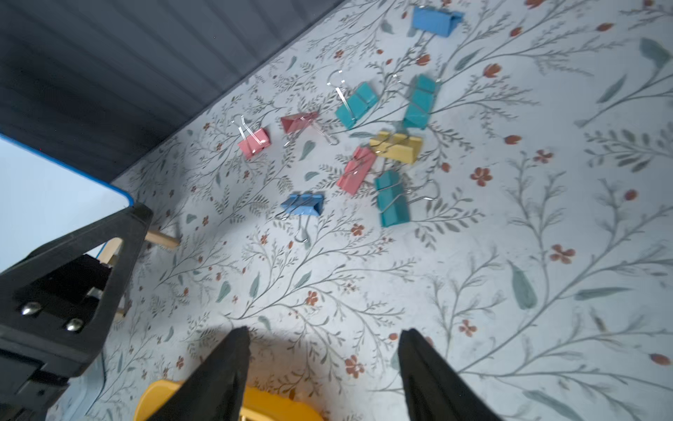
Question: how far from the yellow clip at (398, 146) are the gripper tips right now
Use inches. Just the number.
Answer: 7.9

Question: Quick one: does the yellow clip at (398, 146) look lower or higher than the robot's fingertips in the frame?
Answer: higher

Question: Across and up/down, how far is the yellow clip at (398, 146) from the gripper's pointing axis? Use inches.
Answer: right 2.9 and up 1.2

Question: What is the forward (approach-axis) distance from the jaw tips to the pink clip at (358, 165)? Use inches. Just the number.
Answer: 7.8

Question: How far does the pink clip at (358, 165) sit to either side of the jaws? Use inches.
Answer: right 1.4

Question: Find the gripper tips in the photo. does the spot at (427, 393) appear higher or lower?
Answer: lower

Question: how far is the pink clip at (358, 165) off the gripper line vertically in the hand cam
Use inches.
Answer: up 0.2

